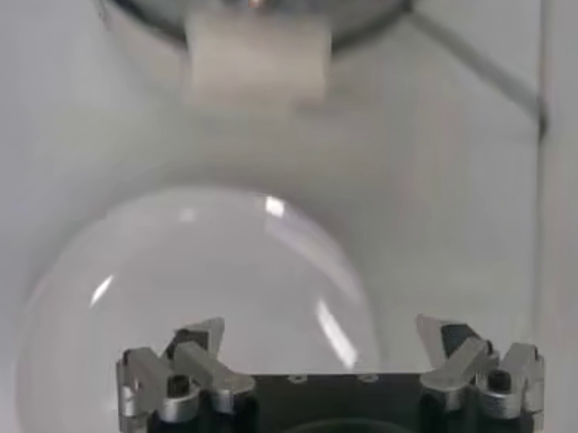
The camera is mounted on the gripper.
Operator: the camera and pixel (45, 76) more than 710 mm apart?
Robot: no
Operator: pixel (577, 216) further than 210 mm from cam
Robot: yes
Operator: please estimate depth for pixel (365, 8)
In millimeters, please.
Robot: ~290 mm
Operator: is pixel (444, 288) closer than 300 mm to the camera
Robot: no
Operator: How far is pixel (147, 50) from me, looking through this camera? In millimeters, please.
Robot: ~471 mm
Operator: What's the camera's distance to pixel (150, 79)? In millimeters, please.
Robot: ~469 mm
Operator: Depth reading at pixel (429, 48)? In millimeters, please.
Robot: ~521 mm
